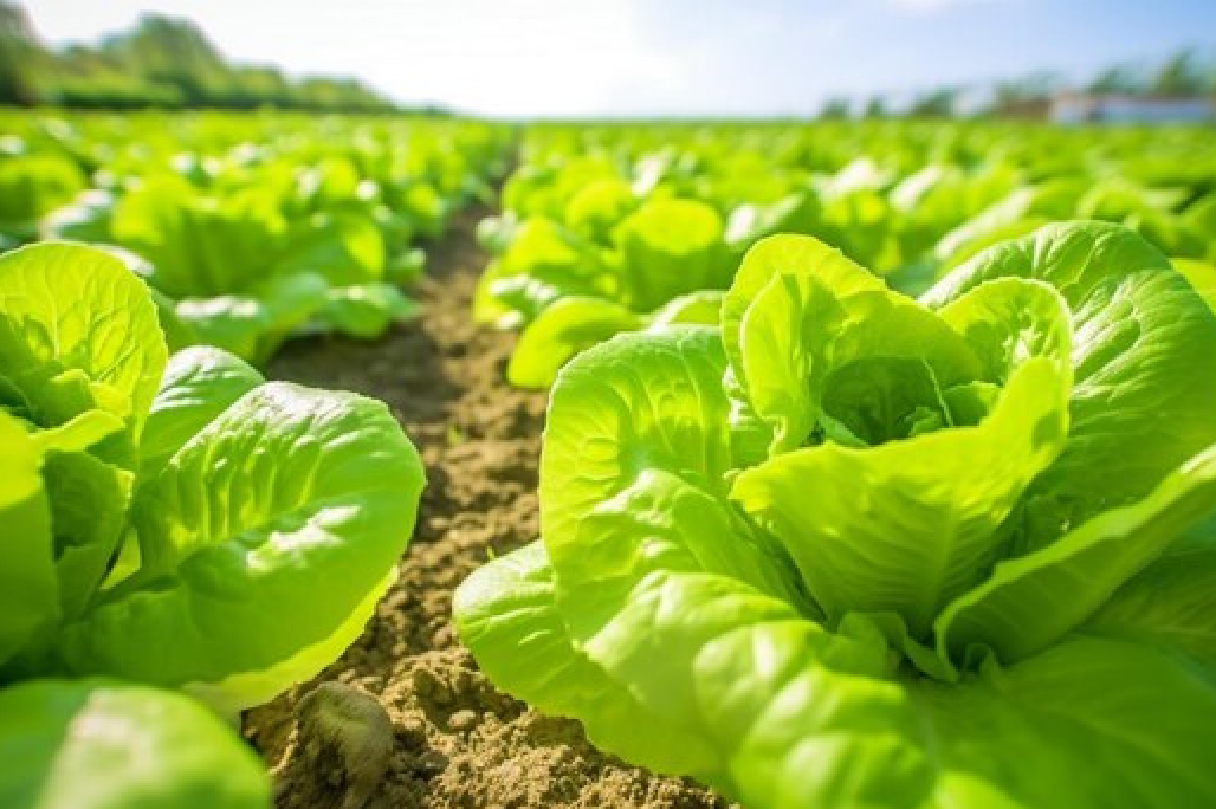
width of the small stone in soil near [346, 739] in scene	0.04m
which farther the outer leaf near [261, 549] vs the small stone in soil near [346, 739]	The small stone in soil
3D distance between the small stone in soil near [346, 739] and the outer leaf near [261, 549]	0.13m
